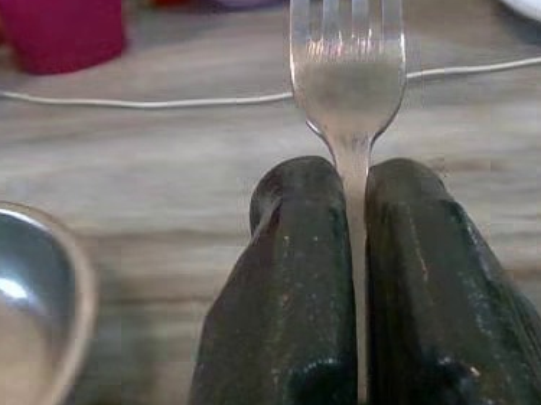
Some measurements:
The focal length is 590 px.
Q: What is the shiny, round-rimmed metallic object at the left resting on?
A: The wood-patterned surface
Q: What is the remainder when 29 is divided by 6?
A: Five
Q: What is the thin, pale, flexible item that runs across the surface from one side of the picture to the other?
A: It appears to be a white cord or cable.
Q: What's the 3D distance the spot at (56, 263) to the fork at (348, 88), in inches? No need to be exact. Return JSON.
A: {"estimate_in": 5}
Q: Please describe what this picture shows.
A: Two dark gripper fingers hold a metal fork above a greyish, wood-patterned surface, with a metallic round vessel, a pink object and a pale cord nearby.
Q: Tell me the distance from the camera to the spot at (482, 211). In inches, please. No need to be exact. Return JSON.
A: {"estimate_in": 9}
